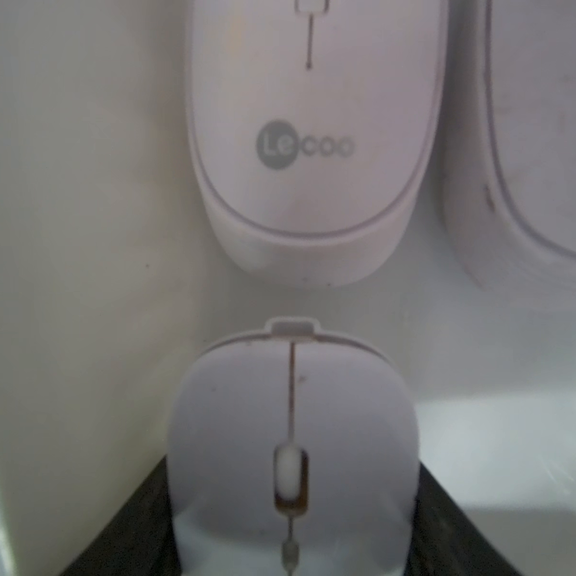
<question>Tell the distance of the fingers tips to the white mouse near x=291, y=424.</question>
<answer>3.7 cm</answer>
